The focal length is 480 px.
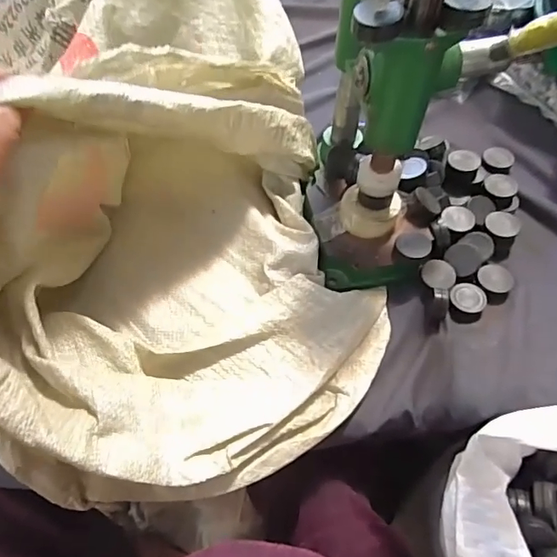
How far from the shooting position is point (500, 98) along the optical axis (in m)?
0.651

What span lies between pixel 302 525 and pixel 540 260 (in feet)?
1.150

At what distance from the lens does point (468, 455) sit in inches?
15.66

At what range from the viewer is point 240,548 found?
0.338 m

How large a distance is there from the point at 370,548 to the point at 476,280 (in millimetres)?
271

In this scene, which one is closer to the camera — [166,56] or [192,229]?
[166,56]

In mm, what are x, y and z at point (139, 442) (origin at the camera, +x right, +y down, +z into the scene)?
(-109, 127, 356)

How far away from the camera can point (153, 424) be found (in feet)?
1.208

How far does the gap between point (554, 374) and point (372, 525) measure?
0.210m

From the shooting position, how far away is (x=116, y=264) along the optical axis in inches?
20.27

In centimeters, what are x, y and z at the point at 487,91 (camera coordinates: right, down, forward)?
(26.5, -23.9, 66.5)

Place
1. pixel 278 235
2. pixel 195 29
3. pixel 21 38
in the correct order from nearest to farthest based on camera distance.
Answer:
pixel 278 235 < pixel 195 29 < pixel 21 38

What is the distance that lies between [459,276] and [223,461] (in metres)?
0.290

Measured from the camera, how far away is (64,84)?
0.347 metres

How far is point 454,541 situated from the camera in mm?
367

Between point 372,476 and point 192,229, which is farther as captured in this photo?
point 372,476

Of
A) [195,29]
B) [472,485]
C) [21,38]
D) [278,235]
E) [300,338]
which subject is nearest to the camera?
[472,485]

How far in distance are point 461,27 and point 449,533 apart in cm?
36.7

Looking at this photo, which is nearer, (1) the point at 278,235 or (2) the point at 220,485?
(2) the point at 220,485

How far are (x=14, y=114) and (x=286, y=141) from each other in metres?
0.271

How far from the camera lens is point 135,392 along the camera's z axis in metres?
0.378

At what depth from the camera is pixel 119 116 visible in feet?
1.246

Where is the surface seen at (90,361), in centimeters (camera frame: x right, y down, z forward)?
(-17.2, 7.6, 41.8)
